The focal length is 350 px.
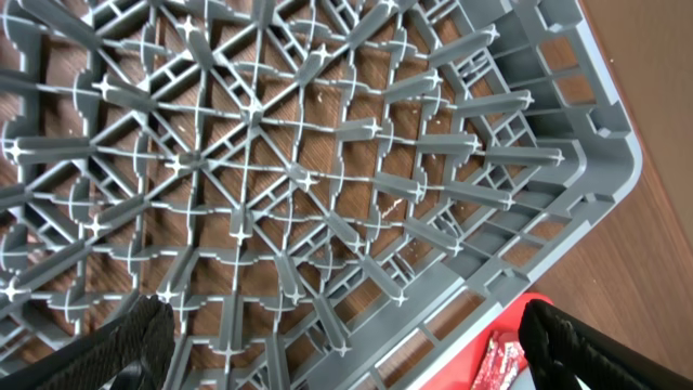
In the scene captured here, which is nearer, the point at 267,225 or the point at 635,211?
the point at 267,225

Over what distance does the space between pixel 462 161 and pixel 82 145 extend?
302 mm

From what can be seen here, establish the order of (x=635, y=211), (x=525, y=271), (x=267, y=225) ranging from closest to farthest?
(x=525, y=271) < (x=267, y=225) < (x=635, y=211)

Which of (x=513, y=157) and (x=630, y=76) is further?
(x=630, y=76)

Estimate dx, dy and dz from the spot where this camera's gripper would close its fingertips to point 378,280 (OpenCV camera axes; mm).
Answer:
(26, 32, 183)

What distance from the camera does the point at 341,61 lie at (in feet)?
0.972

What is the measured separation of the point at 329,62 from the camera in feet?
0.963

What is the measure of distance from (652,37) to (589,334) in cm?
44.1

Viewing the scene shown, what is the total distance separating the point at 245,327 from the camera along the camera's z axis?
0.310 meters

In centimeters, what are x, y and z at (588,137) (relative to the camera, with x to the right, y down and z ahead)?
(20.5, -5.0, 29.5)

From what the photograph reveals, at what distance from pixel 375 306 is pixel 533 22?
27.0 cm

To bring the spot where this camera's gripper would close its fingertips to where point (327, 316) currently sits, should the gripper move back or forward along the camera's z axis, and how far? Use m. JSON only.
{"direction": "forward", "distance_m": 0.182}

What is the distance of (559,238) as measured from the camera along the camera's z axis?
0.868ft

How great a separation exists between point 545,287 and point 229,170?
0.363 metres

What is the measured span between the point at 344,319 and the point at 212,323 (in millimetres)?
119

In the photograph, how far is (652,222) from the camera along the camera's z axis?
0.427m

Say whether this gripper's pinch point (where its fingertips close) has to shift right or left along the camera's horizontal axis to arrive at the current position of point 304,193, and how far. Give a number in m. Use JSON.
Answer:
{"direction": "left", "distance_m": 0.035}

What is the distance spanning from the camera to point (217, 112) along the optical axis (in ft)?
0.860

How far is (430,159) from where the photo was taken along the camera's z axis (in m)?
0.333

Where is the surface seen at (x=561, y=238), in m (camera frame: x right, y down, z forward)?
(0.162, 0.032, 0.264)

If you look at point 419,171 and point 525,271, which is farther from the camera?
point 419,171

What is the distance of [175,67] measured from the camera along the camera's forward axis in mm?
259

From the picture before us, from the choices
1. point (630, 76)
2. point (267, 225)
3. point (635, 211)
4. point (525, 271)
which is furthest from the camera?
point (635, 211)

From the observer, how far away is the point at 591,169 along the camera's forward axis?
0.301 m

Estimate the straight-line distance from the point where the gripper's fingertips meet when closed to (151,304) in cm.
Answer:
4.9

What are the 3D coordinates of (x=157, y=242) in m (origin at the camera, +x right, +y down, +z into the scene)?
(-0.152, 0.037, 0.280)

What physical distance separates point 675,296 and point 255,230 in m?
0.543
